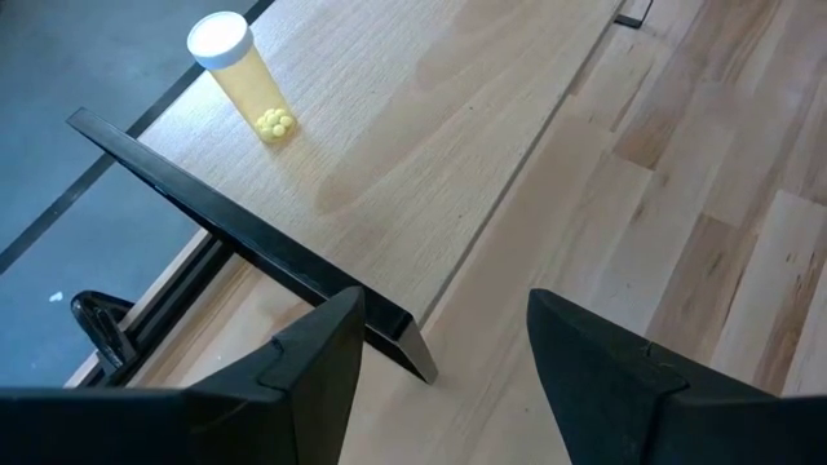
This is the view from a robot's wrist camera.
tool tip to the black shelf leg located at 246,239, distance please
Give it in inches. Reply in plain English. Distance from the claw tips to the black shelf leg located at 246,239 is estimated at 3.8 inches.
